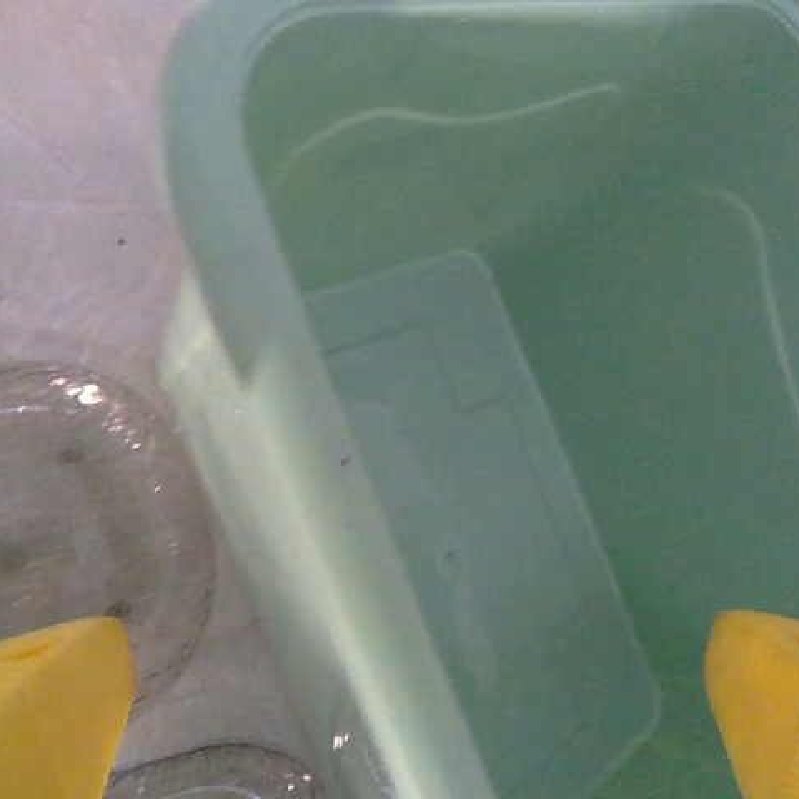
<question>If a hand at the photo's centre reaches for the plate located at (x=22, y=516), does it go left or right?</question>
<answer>Left</answer>
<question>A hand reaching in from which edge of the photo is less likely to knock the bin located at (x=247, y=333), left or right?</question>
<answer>Right</answer>
